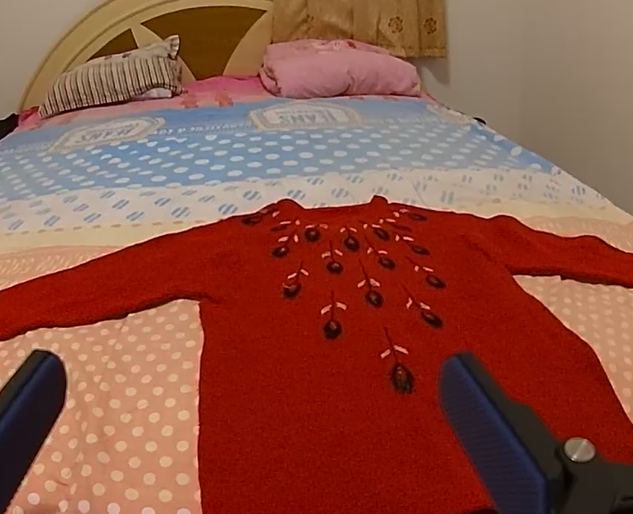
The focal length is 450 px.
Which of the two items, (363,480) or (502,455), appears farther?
(363,480)

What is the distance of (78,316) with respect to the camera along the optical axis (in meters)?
0.433

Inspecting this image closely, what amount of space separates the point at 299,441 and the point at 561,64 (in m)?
2.138

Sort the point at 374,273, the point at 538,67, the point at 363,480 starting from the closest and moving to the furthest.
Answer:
the point at 363,480 → the point at 374,273 → the point at 538,67

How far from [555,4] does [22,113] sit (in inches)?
103.34

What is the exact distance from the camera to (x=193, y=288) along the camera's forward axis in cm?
48.0

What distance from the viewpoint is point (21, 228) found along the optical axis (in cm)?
62.1

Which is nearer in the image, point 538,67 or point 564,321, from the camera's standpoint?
point 564,321

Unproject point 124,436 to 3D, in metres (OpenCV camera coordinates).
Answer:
(-0.147, 0.146, 0.311)

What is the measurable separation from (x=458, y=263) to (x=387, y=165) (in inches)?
15.63

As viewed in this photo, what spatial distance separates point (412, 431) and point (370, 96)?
55.18 inches

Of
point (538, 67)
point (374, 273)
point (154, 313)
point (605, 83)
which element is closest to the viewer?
point (154, 313)

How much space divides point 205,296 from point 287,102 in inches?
43.55

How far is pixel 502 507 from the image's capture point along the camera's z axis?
79 mm

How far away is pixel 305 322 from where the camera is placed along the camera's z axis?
1.411ft

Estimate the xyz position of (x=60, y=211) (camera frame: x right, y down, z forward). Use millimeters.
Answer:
(-434, -74, 672)

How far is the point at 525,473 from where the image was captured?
0.237 ft

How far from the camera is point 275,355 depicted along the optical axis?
388 millimetres

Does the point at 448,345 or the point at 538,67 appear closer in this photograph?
the point at 448,345

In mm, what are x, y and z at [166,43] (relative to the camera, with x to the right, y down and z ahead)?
(-644, -948, 1742)

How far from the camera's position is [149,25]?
5.628 feet

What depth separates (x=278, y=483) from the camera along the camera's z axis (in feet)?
0.931

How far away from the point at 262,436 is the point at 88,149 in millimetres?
1005
